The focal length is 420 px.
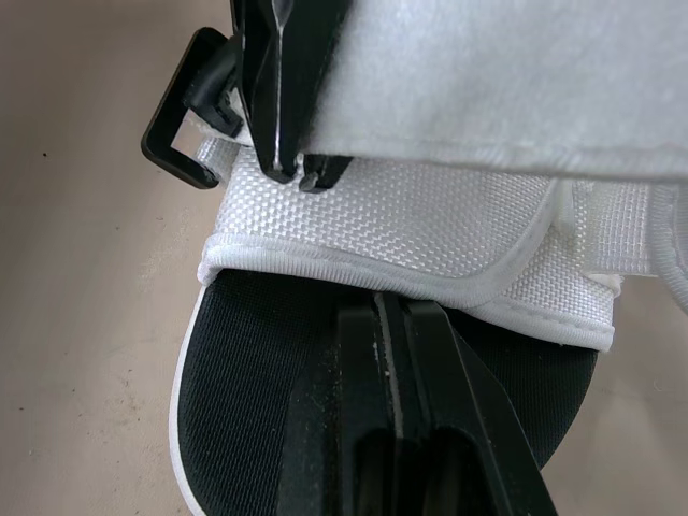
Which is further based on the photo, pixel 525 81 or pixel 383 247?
pixel 383 247

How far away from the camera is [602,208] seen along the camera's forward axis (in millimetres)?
100

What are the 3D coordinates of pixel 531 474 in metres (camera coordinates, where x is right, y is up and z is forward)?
(0.023, -0.027, 0.051)

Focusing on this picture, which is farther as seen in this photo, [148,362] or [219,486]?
[148,362]

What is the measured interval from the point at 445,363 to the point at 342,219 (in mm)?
36

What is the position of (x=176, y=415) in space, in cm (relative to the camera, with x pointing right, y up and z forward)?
(-3.4, -3.2, 8.5)

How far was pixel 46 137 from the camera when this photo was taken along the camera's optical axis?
120 mm

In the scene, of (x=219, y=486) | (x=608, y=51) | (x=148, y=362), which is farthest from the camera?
(x=148, y=362)

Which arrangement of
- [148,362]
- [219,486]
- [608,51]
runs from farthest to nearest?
1. [148,362]
2. [219,486]
3. [608,51]

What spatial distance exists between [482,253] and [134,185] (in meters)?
0.095

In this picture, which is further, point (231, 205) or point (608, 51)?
point (231, 205)

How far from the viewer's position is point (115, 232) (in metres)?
0.112

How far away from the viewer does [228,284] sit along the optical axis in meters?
0.094

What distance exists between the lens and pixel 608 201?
0.321 ft

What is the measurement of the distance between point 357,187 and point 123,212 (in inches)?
2.71

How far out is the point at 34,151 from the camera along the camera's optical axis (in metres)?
0.118

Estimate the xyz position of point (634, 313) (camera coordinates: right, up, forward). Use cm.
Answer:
(8.9, -1.7, 12.7)

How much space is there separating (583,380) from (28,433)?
0.136 metres

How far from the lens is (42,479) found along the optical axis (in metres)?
0.087

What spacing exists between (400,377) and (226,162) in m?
0.058

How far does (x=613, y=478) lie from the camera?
104 mm

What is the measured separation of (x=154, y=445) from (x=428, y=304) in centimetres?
6.8

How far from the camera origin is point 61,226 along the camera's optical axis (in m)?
0.110
